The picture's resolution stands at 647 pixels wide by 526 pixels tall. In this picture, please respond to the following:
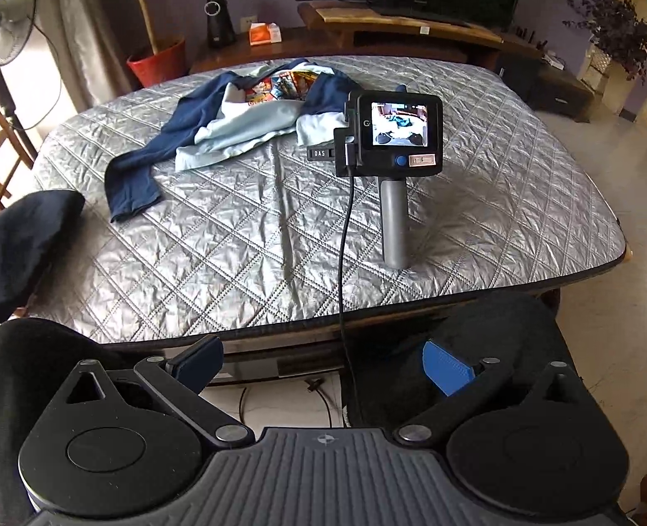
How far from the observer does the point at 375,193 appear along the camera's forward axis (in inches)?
16.29

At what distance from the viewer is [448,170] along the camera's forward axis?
44.4cm

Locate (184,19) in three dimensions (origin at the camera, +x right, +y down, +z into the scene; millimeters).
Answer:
(-641, -1132, 1004)

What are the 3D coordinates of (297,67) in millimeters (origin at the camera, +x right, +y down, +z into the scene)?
(-56, -420, 573)

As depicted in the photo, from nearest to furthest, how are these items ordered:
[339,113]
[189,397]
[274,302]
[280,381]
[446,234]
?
[189,397] → [274,302] → [446,234] → [339,113] → [280,381]

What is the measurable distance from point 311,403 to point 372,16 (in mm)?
1327

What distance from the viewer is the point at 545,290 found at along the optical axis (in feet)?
1.149

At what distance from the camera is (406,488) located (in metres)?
0.043

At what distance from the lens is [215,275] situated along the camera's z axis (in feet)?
1.139

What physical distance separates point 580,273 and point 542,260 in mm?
82

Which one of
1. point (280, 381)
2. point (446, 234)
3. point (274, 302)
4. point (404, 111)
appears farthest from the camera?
point (280, 381)

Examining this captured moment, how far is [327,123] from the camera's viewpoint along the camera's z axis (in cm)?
46.1

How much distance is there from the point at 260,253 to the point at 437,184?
0.270 meters

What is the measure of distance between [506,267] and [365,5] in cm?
133.8

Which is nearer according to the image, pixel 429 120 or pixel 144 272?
pixel 429 120

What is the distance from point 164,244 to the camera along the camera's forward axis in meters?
0.369

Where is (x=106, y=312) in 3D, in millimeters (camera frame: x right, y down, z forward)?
(-272, 61, 318)

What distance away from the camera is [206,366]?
11.8 cm

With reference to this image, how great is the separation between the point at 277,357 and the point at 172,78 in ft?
3.847

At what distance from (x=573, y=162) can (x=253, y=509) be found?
0.763 m

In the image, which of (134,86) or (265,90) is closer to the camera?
(265,90)

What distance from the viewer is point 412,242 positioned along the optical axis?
0.372 metres

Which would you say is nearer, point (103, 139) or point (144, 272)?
point (144, 272)
